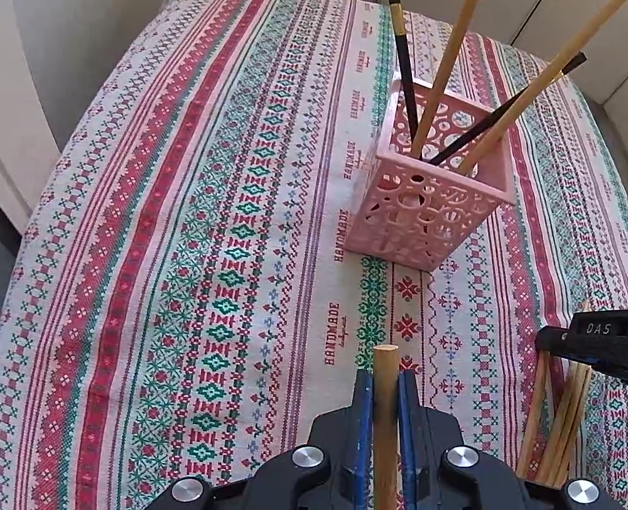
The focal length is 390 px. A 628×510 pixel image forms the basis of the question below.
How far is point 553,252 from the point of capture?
296 millimetres

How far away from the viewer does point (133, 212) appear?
252 millimetres

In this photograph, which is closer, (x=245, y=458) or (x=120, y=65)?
(x=245, y=458)

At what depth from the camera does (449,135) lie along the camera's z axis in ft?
0.767

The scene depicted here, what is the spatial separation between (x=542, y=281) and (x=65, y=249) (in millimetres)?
363

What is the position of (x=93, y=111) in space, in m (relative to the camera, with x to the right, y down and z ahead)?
(-0.200, -0.127, 0.286)

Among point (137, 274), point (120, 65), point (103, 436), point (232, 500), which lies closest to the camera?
point (232, 500)

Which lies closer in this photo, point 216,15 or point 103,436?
point 103,436

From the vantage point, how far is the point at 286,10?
0.396m

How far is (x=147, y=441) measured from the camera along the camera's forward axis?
185 mm

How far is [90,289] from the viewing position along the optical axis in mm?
221

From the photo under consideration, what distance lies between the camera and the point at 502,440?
21.0 centimetres

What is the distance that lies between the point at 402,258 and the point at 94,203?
226 mm

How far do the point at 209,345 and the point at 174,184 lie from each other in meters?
0.120

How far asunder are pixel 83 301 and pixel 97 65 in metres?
0.405

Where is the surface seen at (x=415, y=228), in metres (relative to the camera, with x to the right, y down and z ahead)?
(0.059, -0.016, 0.224)

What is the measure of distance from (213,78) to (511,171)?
0.268 meters

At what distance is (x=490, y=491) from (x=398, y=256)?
0.204 metres

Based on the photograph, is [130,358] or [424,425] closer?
[424,425]

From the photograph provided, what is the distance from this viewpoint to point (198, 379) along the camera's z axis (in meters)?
0.209

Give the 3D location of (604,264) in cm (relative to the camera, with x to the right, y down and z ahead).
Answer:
(28.1, 0.3, 30.2)

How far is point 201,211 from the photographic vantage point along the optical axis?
26.0cm

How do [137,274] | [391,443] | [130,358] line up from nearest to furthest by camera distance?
[391,443]
[130,358]
[137,274]
